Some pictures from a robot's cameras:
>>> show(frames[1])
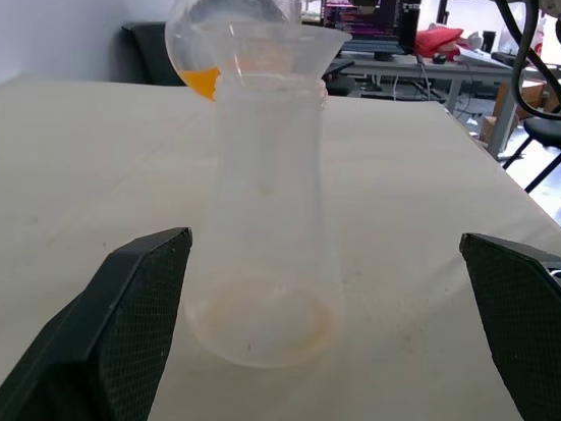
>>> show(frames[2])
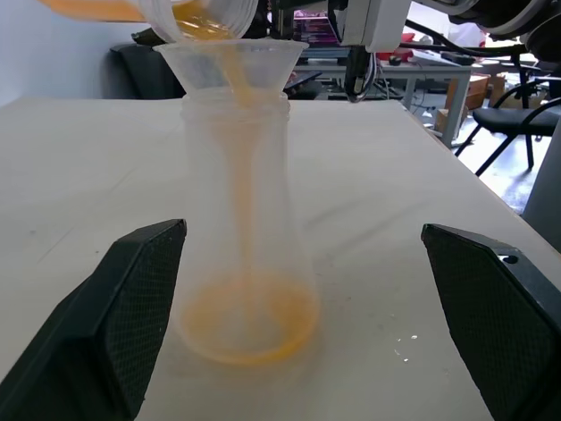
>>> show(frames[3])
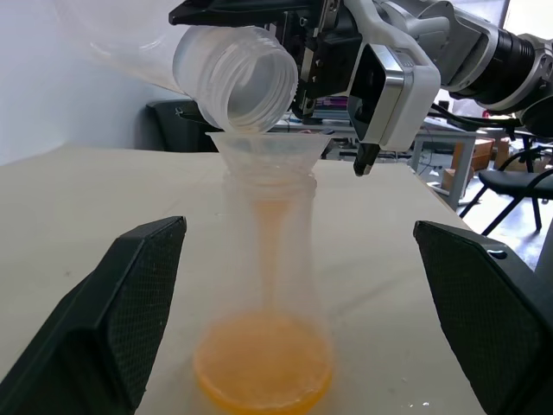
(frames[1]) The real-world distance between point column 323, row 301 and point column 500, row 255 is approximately 15.3 cm.
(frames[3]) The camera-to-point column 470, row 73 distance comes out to 24.5 cm.
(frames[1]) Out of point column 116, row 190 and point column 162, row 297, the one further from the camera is point column 116, row 190.
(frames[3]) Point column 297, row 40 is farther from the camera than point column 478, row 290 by 10.0 cm.
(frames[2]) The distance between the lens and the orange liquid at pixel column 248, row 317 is 20.1 cm.
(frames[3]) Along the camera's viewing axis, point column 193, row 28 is 16.3 cm out.
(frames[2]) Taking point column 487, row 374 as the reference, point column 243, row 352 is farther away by 11.0 cm.
